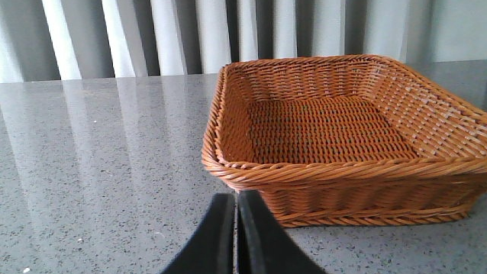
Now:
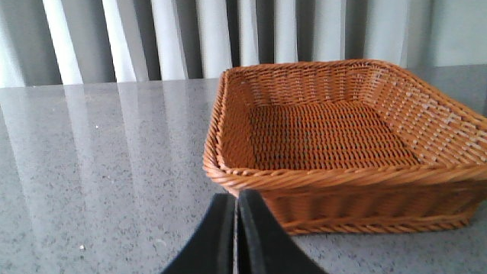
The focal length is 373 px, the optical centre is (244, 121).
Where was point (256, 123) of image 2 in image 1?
[255, 118]
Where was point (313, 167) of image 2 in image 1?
[312, 161]
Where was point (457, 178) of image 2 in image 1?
[456, 171]
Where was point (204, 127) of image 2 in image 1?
[203, 122]
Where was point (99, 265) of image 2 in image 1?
[97, 257]
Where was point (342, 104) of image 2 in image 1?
[341, 99]
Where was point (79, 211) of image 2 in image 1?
[78, 205]
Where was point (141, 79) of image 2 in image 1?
[140, 75]
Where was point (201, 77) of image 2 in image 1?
[201, 72]
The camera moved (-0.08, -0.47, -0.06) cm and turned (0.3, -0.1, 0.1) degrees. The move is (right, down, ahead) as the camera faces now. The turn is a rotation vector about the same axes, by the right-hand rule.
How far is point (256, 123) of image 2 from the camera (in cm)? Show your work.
In image 1: (255, 118)
Lens distortion: small
With the camera's turn undone = (255, 118) rotated by (-0.3, 0.1, -0.1) degrees = (256, 120)
Disparity in y = 120 - 123 = -3 px, too small to triangulate
Depth by eye ≈ 49.8 cm
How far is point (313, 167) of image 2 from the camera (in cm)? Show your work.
In image 1: (312, 161)
Lens distortion: small
With the camera's turn undone = (312, 161) rotated by (-0.3, 0.1, -0.1) degrees = (313, 163)
Disparity in y = 163 - 167 = -4 px, too small to triangulate
Depth by eye ≈ 38.3 cm
